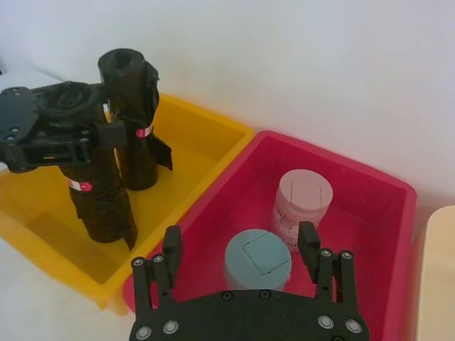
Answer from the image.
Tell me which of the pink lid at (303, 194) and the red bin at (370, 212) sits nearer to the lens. the pink lid
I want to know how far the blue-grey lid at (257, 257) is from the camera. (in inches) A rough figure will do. about 8 in
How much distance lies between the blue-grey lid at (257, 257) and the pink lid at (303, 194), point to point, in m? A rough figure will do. about 0.08 m
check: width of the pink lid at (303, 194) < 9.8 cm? yes
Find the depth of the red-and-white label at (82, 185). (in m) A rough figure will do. about 0.23 m
